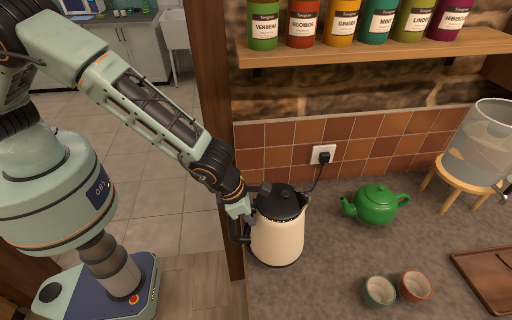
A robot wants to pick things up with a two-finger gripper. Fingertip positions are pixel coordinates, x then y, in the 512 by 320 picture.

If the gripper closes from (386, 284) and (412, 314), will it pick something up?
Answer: No

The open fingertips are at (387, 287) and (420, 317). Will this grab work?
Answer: No

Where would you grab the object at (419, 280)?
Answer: [[397, 274], [429, 304]]

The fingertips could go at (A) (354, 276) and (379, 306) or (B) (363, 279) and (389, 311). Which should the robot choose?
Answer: B

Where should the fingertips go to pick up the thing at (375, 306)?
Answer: [[360, 283], [390, 311]]

